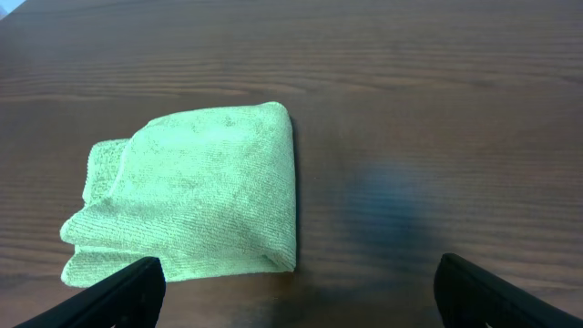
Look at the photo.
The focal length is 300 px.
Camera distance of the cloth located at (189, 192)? 19.7cm
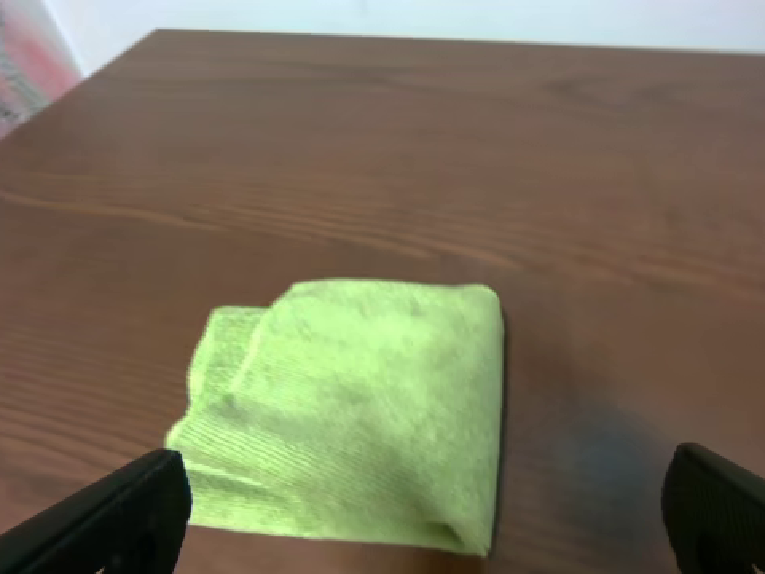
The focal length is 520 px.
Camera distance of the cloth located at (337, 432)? 22.5cm
